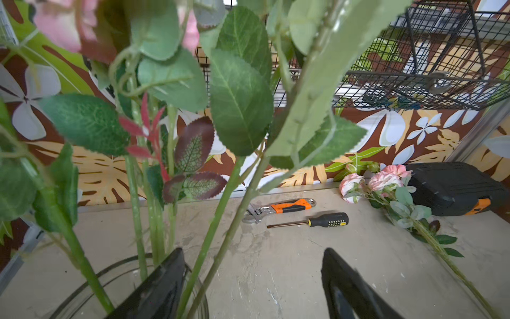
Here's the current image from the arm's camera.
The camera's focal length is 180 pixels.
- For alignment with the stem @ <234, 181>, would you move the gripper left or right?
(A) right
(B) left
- (B)
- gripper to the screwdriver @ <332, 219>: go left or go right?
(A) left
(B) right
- (B)
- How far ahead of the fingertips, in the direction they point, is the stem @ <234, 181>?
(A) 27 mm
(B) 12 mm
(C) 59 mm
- (A)
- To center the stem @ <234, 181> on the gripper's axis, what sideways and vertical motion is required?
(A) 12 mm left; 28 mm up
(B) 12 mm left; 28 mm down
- (A)
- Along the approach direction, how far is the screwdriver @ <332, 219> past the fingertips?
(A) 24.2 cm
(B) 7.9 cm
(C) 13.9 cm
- (A)
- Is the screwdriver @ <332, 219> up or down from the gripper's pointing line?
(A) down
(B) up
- (A)
